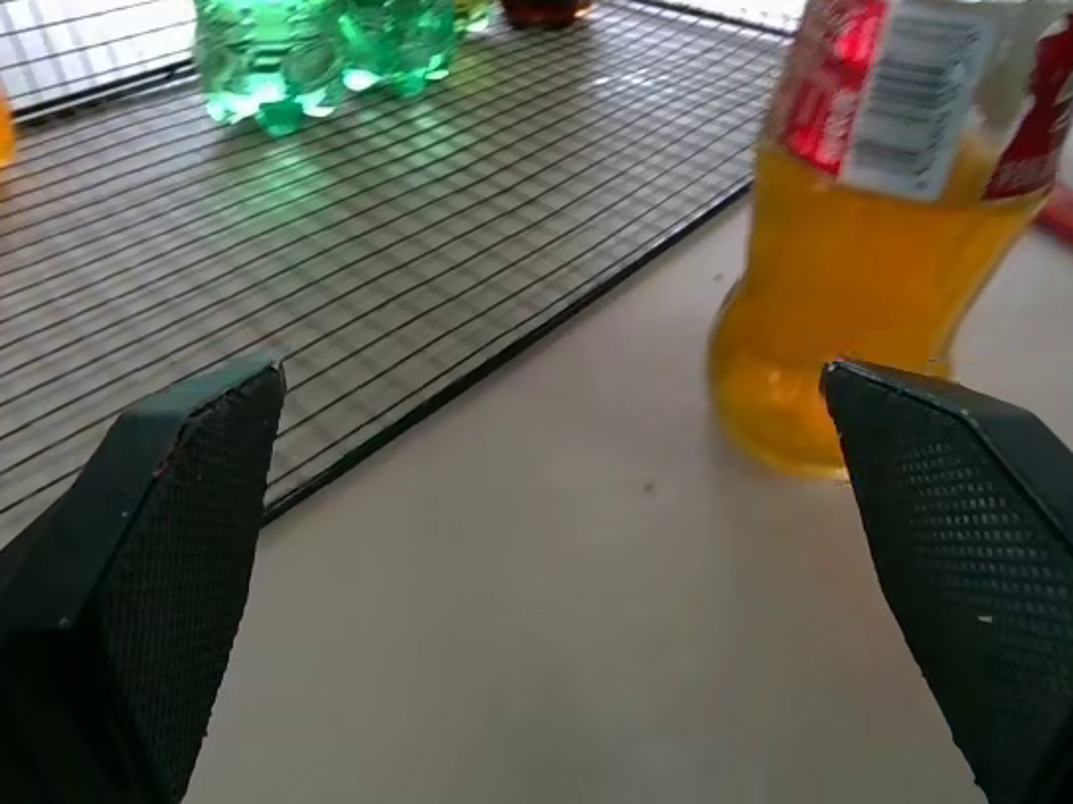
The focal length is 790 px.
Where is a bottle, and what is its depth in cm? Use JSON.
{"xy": [882, 192], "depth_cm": 15.5}
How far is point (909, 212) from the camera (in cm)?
15.5
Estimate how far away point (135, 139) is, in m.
0.332
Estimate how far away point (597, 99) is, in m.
0.362
